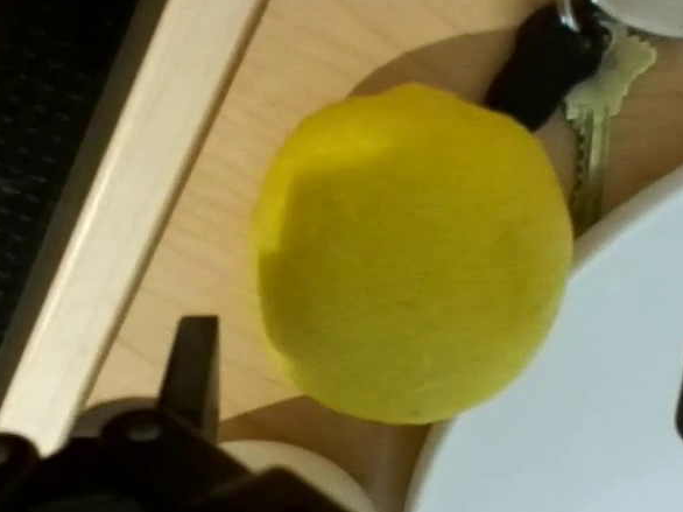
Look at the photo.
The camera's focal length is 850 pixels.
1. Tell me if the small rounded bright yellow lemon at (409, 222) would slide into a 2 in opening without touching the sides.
no
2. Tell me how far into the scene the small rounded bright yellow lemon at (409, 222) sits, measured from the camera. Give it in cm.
17.1
